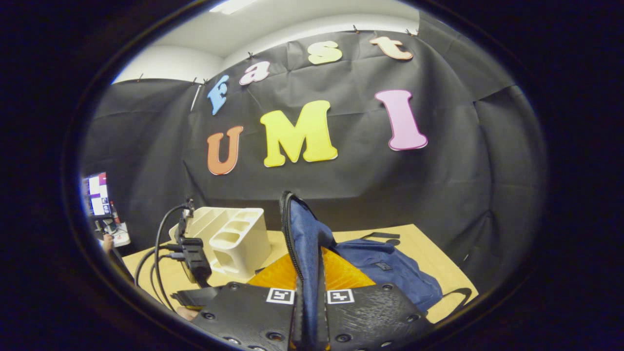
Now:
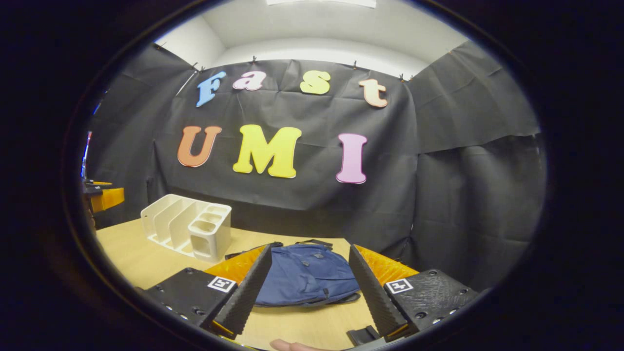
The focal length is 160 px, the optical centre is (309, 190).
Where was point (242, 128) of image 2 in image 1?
[262, 119]
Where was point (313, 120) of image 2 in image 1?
[338, 87]
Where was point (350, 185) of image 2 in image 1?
[409, 152]
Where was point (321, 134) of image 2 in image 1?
[354, 100]
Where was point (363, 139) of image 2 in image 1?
[407, 93]
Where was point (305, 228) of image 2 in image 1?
[364, 218]
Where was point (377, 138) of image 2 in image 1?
[421, 91]
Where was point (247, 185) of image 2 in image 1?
[285, 178]
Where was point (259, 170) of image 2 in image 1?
[293, 159]
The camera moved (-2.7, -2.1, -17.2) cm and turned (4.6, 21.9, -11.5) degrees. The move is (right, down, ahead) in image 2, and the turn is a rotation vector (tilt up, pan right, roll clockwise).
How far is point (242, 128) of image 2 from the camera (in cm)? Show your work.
In image 1: (262, 119)
Lens distortion: too large to triangulate
Estimated depth ~ 79.4 cm
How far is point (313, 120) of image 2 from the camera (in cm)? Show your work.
In image 1: (338, 87)
Lens distortion: too large to triangulate
Estimated depth ~ 81.9 cm
